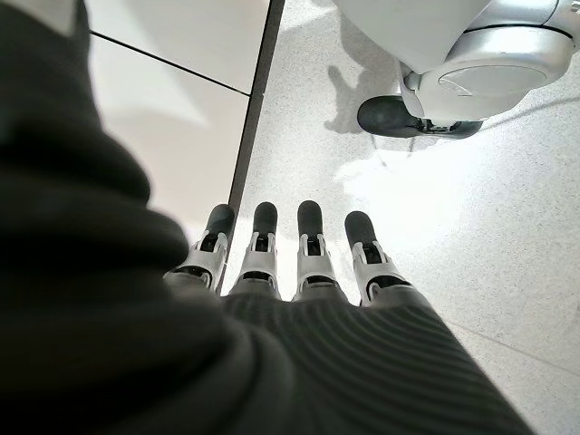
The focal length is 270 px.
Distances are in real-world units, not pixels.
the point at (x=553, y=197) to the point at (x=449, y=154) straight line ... 14.6 cm.
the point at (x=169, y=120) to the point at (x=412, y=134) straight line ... 35.4 cm.
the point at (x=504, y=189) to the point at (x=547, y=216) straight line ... 6.6 cm.
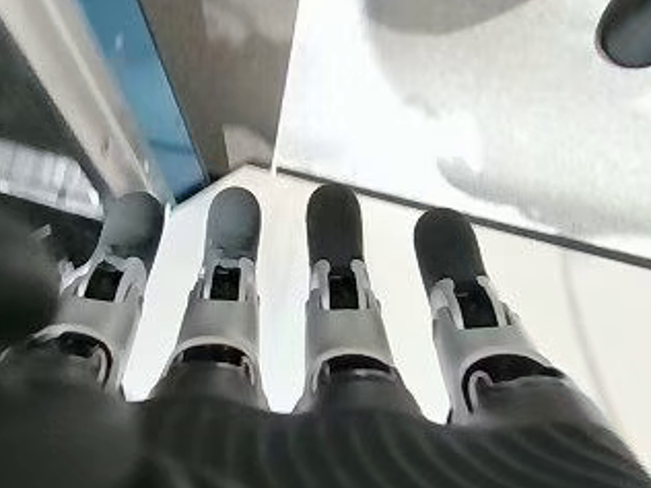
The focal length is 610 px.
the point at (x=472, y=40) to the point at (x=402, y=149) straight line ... 11.9 cm.
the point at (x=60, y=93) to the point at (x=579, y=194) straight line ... 45.4 cm.
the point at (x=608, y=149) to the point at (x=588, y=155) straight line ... 1.6 cm.
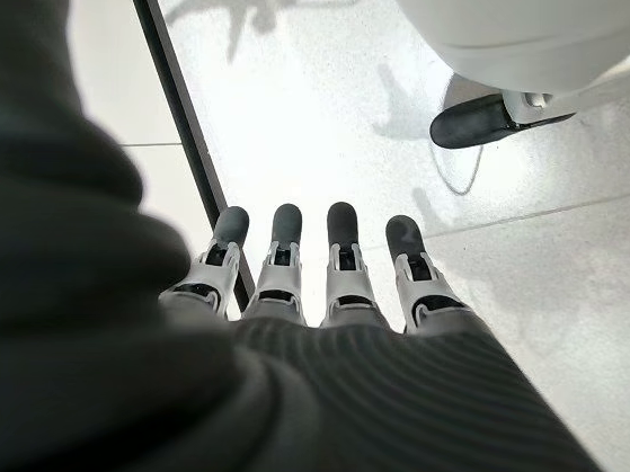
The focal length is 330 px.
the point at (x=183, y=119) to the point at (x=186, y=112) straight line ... 2.0 cm.
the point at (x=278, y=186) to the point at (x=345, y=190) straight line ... 12.3 cm.
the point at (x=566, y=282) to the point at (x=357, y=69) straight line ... 43.9 cm.
